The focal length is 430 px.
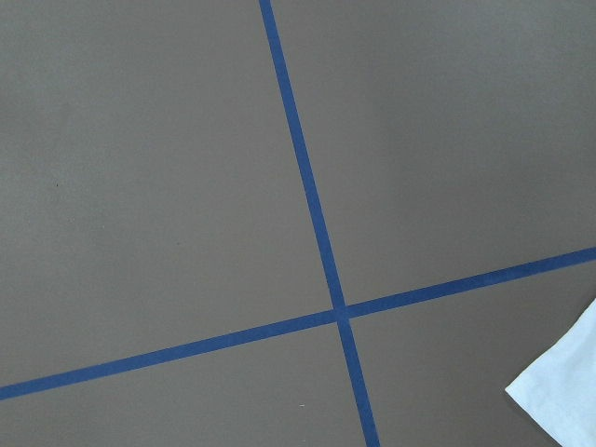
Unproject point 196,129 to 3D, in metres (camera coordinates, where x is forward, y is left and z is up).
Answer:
(0.372, 0.087, 0.082)

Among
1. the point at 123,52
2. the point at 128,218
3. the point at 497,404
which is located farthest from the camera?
the point at 123,52

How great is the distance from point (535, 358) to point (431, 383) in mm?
82

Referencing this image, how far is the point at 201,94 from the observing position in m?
0.377

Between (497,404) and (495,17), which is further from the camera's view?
(495,17)

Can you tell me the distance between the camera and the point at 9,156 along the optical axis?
1.232ft

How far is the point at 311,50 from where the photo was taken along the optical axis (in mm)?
379

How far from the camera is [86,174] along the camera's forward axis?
0.370 m

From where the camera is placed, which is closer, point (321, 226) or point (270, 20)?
point (321, 226)

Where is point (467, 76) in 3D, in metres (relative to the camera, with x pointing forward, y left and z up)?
(0.369, -0.144, 0.127)

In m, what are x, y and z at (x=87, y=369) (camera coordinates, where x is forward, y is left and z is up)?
(0.344, 0.168, -0.114)

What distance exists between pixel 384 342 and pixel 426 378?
42 millimetres

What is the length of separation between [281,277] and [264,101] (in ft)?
0.500

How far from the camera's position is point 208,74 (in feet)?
1.244

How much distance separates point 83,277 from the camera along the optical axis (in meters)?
0.355

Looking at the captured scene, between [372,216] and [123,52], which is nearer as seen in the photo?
[372,216]

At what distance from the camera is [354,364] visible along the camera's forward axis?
0.336 metres

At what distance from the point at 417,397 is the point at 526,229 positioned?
0.158 meters

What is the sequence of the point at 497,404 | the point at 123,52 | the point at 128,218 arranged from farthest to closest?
the point at 123,52 → the point at 128,218 → the point at 497,404

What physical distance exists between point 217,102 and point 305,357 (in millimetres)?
225

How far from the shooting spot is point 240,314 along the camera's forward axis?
34.5 cm

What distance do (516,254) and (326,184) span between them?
0.161 metres

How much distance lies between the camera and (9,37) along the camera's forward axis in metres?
0.394
